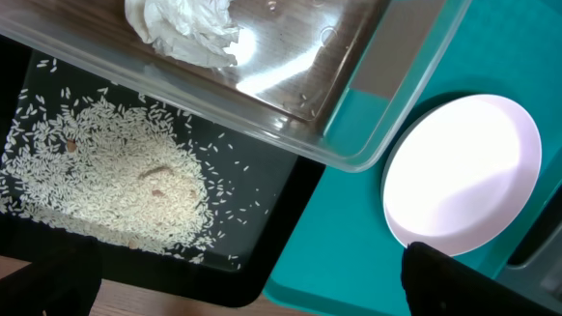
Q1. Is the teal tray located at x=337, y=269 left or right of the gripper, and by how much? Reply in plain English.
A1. Lining my fingers up with the teal tray takes a sideways move of 3.8 inches right.

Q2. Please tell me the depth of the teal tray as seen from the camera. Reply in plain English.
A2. By my estimate, the teal tray is 14.4 inches from the camera.

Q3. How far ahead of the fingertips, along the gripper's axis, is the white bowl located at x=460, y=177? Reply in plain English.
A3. For the fingertips to be even with the white bowl, the arm must advance 9.0 inches.

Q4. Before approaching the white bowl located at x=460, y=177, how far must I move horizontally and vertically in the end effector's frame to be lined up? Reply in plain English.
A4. Aligning the claw with the white bowl located at x=460, y=177 in the gripper frame takes 9.2 inches right and 4.6 inches down.

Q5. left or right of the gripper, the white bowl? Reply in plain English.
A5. Relative to my fingers, the white bowl is on my right.

